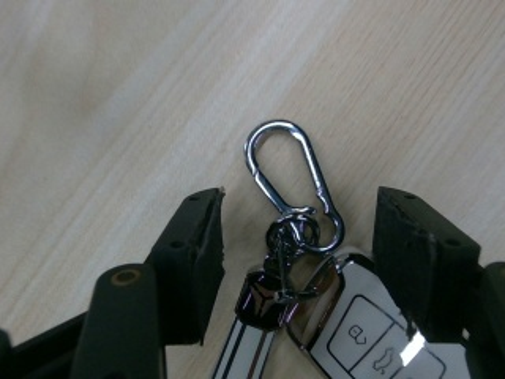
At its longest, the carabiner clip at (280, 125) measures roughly 4.7 centimeters.
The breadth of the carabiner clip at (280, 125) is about 1.8 centimeters.
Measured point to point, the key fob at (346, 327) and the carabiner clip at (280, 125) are 6.6 centimeters apart.
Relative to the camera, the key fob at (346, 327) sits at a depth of 10.2 centimeters.
